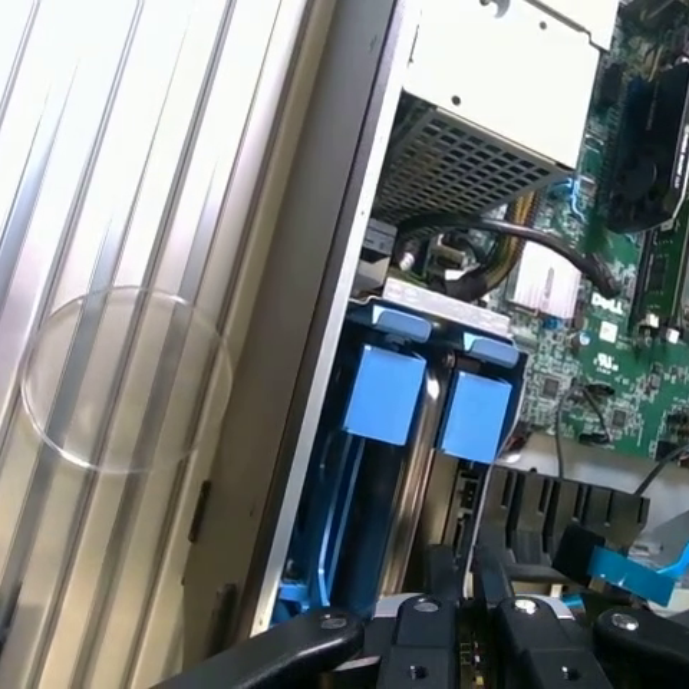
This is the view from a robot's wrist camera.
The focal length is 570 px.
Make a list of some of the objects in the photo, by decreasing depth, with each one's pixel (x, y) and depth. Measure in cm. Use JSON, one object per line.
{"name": "white heat sink", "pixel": [546, 283], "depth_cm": 34.1}
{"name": "black cable", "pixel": [462, 241], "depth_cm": 30.1}
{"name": "clear plastic disc", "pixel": [116, 379], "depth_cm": 28.3}
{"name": "black cable", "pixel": [415, 227], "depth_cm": 25.1}

